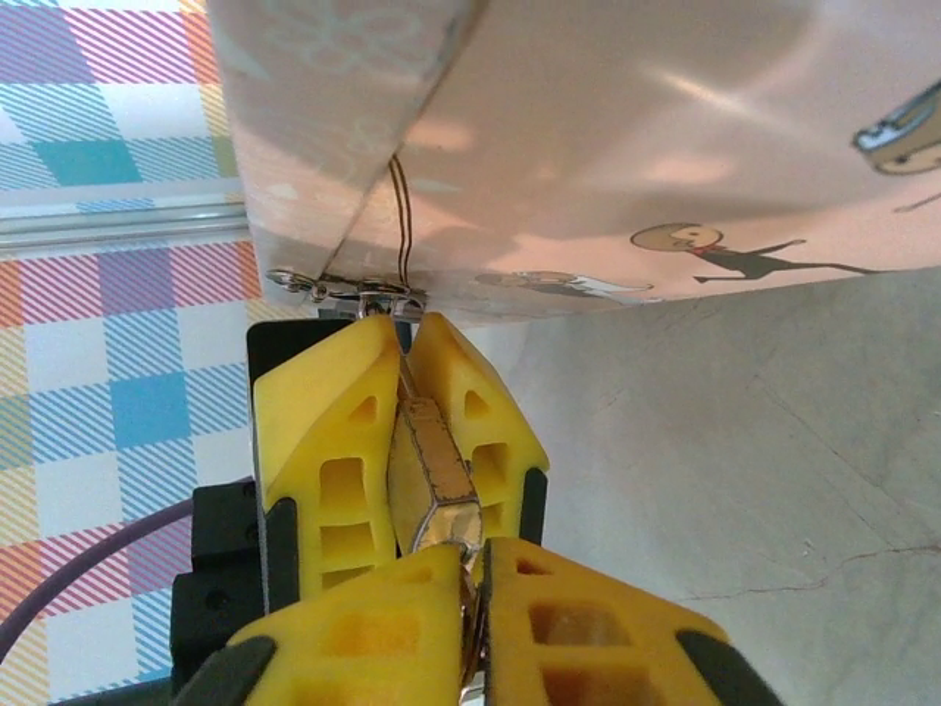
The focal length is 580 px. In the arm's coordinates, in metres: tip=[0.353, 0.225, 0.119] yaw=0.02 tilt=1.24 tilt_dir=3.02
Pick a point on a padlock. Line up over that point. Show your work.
Padlock: at (437, 474)
Spot straight below the gripper: (934, 459)
Gap right in the picture: about -0.010 m
Gap up in the picture: about 0.013 m, ignoring height (the point only appears below the landing spot because of the viewpoint)
Picture right, in the arm's axes = (cos(yaw), sin(yaw)) = (cos(0.02), sin(0.02)) = (1.000, 0.020)
Picture up, in the arm's axes = (-sin(yaw), cos(yaw)) = (-0.020, 1.000)
Move = gap right * picture right + gap up * picture up = -0.010 * (1.000, 0.020) + 0.013 * (-0.020, 1.000) = (-0.010, 0.013) m
Goal = tip + move = (0.353, 0.225) + (-0.010, 0.013) = (0.343, 0.238) m
Distance to move = sqrt((-0.010)^2 + 0.013^2) = 0.016 m
Already lined up (within 0.02 m)? 0.016 < 0.02, so yes
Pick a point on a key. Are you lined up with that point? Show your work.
Key: at (468, 556)
Spot straight below the gripper: (934, 459)
Gap right in the picture: about 0.003 m
Gap up in the picture: about 0.006 m, ignoring height (the point only appears below the landing spot because of the viewpoint)
Picture right, in the arm's axes = (cos(yaw), sin(yaw)) = (cos(0.02), sin(0.02)) = (1.000, 0.020)
Picture up, in the arm's axes = (-sin(yaw), cos(yaw)) = (-0.020, 1.000)
Move = gap right * picture right + gap up * picture up = 0.003 * (1.000, 0.020) + 0.006 * (-0.020, 1.000) = (0.003, 0.006) m
Goal = tip + move = (0.353, 0.225) + (0.003, 0.006) = (0.356, 0.231) m
Distance to move = sqrt(0.003^2 + 0.006^2) = 0.007 m
Lined up (within 0.02 m)? 0.007 < 0.02, so yes
